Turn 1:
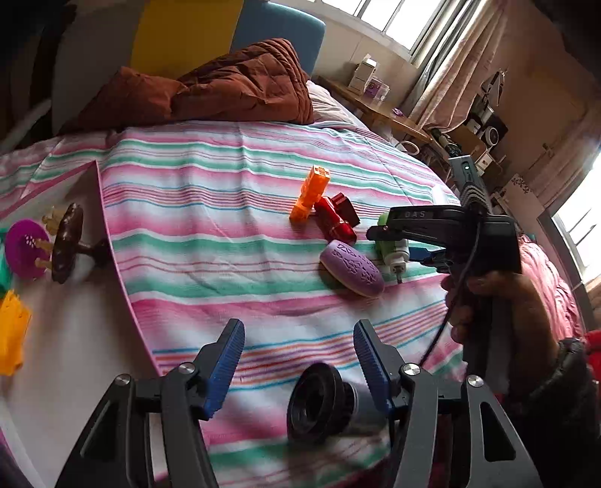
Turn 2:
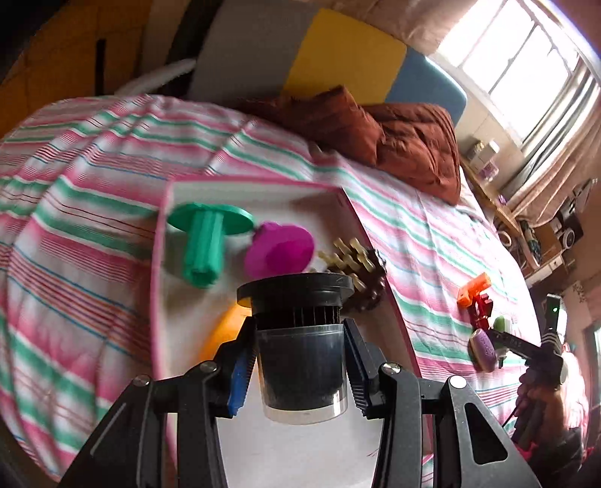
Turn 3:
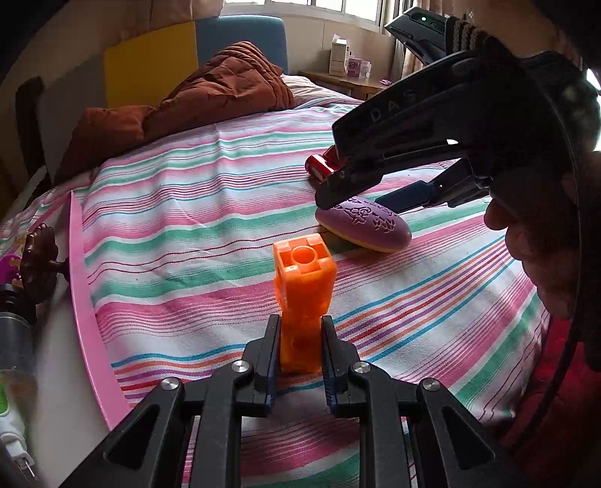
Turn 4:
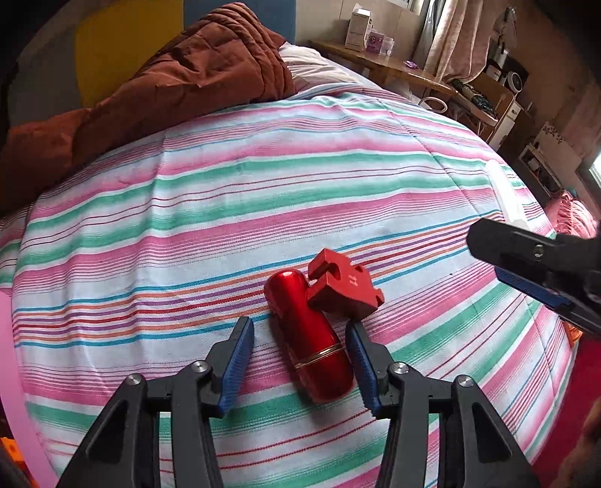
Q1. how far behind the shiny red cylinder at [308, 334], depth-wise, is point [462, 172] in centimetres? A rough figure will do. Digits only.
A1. 14

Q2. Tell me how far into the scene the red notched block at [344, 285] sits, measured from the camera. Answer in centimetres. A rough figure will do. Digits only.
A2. 11

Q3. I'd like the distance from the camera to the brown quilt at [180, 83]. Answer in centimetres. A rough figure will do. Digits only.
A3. 18

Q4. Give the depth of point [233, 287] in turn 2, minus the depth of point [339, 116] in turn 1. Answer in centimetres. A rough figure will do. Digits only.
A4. -35

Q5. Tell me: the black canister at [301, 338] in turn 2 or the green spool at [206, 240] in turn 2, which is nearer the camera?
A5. black canister

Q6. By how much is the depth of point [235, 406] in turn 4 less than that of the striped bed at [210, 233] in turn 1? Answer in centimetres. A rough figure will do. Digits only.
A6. 11

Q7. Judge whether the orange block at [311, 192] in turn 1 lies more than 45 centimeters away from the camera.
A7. no

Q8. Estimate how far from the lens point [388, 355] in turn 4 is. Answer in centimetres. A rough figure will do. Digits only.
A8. 8

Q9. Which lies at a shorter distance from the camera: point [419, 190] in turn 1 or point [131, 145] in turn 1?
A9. point [131, 145] in turn 1

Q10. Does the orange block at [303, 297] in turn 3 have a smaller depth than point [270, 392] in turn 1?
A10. yes

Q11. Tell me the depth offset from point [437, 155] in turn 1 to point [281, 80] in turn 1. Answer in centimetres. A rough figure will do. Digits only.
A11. -99

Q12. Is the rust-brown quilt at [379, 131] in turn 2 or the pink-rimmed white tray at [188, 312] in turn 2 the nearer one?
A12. pink-rimmed white tray

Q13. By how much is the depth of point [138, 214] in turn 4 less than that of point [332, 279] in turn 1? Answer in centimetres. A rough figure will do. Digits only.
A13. 8

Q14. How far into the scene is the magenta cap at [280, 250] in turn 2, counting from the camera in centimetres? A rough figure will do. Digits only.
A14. 17

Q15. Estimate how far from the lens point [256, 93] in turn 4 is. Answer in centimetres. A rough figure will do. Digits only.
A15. 25

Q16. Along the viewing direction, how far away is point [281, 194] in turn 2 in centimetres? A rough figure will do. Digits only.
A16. 24

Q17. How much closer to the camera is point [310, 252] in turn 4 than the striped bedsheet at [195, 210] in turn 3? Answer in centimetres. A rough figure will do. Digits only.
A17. 3

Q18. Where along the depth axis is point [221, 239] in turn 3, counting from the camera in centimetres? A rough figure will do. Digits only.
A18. 16

